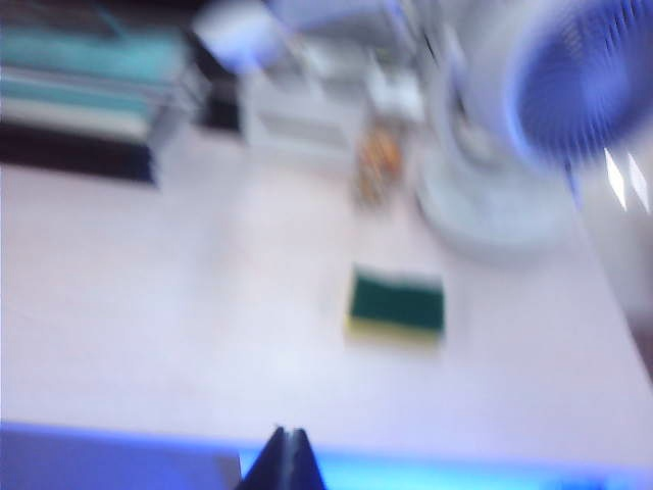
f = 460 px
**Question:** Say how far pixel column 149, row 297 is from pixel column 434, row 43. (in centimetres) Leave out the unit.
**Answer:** 41.5

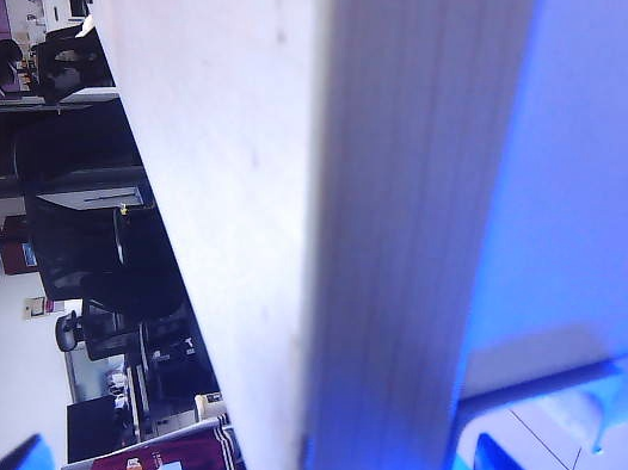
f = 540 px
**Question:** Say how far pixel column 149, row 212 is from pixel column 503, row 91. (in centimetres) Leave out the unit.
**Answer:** 176.0

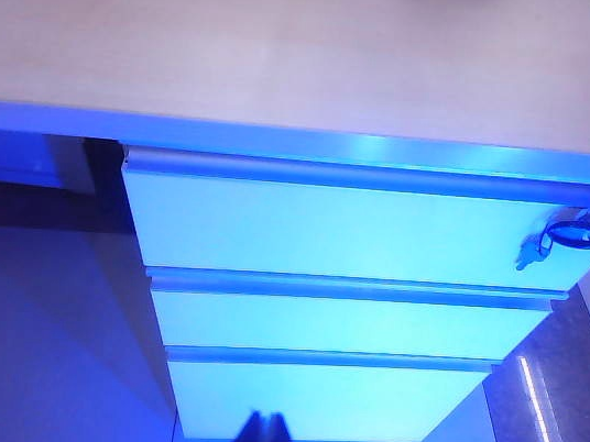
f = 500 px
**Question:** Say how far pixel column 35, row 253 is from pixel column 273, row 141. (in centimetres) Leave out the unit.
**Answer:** 94.3

